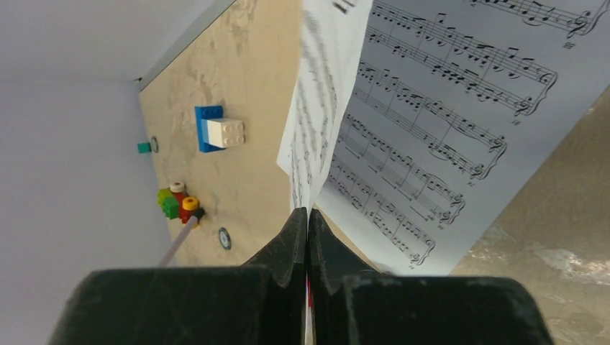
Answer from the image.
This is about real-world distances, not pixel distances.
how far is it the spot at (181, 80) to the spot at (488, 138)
497mm
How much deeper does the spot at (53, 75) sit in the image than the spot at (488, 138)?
482mm
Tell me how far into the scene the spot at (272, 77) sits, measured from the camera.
334mm
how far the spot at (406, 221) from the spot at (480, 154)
78mm
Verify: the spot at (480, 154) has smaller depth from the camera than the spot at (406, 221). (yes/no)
Yes
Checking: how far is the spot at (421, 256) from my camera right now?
238mm
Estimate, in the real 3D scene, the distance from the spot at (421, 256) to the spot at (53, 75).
821mm
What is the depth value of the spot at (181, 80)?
531mm
